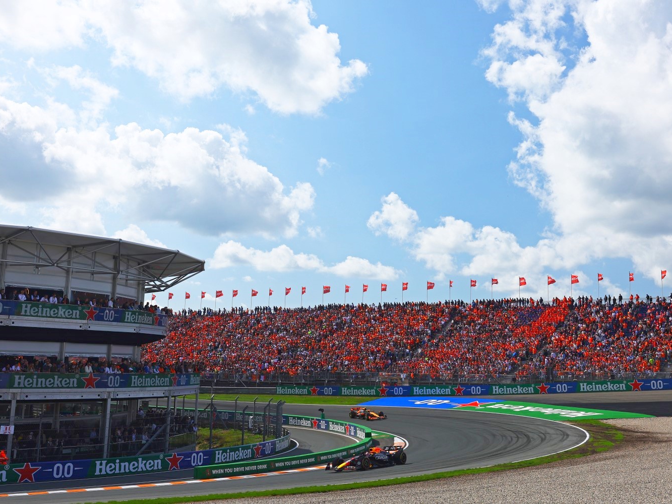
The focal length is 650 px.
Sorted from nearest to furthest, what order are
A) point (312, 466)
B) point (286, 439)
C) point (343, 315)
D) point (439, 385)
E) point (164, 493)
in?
1. point (164, 493)
2. point (312, 466)
3. point (286, 439)
4. point (439, 385)
5. point (343, 315)

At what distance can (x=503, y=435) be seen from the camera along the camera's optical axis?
3521 centimetres

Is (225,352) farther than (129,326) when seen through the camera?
Yes

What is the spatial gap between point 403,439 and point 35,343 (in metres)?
20.2

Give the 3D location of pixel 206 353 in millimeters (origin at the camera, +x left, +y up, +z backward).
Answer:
(15054, -11860, -75567)

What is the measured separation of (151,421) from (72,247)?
10.7m

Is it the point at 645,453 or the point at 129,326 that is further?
the point at 129,326

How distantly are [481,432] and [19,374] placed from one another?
2428cm

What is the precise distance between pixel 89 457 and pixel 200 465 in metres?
5.90

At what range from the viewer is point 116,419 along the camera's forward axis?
3641cm

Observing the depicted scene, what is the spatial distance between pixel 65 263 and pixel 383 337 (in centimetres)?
3810

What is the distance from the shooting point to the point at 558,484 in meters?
21.0

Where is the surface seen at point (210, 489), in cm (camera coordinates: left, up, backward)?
(459, -874, -2380)

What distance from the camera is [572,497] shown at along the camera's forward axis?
62.7 ft

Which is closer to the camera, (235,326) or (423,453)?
(423,453)

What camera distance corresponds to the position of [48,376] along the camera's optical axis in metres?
29.5

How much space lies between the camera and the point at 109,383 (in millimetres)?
31691

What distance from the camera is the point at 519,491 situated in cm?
2025

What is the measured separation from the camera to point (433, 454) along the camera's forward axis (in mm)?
30841

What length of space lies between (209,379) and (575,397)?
35.2 m

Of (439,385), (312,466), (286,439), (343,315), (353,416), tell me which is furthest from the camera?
(343,315)

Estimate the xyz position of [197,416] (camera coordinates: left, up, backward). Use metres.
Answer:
(8.23, -9.77, -38.44)

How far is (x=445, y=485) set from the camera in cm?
2220
